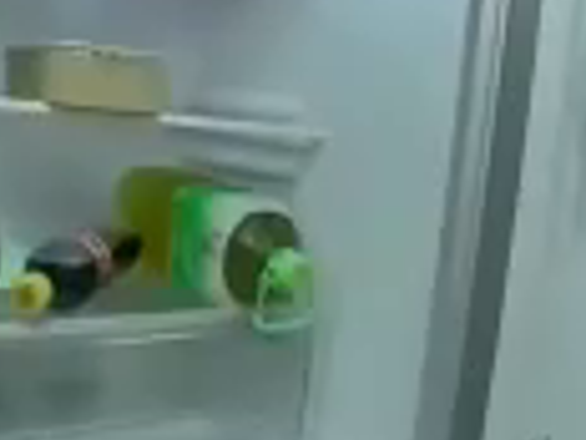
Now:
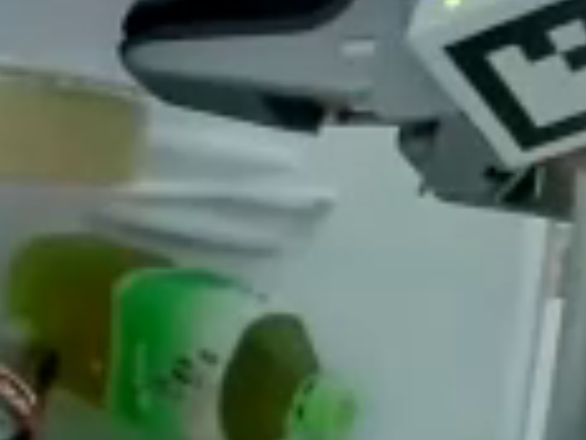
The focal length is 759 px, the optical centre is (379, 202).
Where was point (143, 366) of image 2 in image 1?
[186, 247]
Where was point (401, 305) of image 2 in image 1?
[361, 211]
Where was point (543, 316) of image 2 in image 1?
[441, 215]
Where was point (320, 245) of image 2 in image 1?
[315, 173]
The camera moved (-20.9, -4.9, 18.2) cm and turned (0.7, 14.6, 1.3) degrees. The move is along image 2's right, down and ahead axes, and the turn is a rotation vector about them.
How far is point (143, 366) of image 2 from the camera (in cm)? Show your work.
Match in image 1: (186, 247)
Lens distortion: too large to triangulate
Depth ~ 46.4 cm
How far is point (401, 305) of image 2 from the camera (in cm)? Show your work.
Match in image 1: (361, 211)
Lens distortion: small
With the camera's turn undone = (361, 211) rotated by (-0.7, -14.6, -1.3) degrees = (162, 224)
Parallax in x = 162 - 401 = -239 px
Pixels from centre = 162 - 379 = -217 px
Depth = (focal length * move right - pixels from centre * move ahead) / parallax = (759 * (-20.9) - (-217) * 18.2) / (-239) = (-15863.1 - (-3949.4)) / (-239) = -11913.7 / (-239) = 49.8 cm
